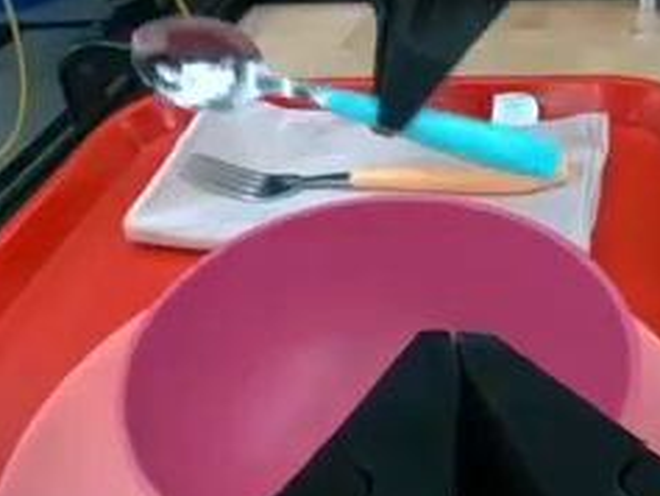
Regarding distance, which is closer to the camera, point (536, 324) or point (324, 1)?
point (536, 324)

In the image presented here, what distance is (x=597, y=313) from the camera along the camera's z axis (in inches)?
10.73

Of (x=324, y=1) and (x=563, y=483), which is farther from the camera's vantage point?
(x=324, y=1)

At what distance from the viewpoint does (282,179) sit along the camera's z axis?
0.487 metres

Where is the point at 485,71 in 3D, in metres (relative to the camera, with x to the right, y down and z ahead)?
(0.102, -0.116, 0.586)

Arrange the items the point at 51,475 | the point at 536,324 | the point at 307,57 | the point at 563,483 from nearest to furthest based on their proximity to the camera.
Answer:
the point at 563,483 → the point at 536,324 → the point at 51,475 → the point at 307,57

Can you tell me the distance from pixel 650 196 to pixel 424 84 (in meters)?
0.133

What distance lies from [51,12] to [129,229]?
3.091 m

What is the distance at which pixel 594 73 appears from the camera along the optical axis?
55.7 centimetres

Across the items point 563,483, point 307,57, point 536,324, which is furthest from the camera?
point 307,57

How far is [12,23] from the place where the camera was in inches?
124.07

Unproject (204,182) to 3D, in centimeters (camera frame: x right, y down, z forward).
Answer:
(-6.7, -3.5, 48.2)

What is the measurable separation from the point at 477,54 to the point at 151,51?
0.296 m

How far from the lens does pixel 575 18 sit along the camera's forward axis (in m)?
0.627

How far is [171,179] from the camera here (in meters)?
0.482

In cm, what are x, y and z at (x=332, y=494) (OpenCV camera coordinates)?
(0.0, 1.8, 6.7)

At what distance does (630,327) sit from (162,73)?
0.215 metres

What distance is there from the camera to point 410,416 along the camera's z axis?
8.0cm

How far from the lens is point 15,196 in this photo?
51.4 centimetres

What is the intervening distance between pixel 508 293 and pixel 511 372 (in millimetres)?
220

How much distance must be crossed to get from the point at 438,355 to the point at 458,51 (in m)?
0.317

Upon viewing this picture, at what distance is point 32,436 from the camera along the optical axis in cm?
34.5

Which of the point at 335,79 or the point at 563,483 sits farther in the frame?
the point at 335,79
